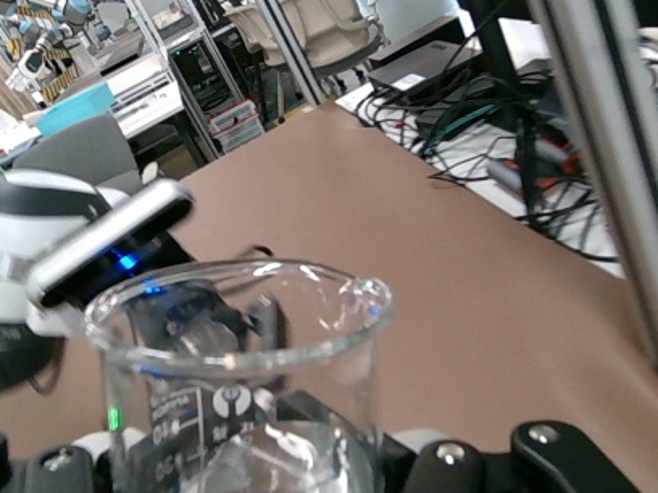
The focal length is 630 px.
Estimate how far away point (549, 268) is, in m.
0.655
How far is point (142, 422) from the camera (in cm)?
9.7
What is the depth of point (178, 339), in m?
0.126
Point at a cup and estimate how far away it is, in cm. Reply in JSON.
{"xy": [239, 363], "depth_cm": 9.5}
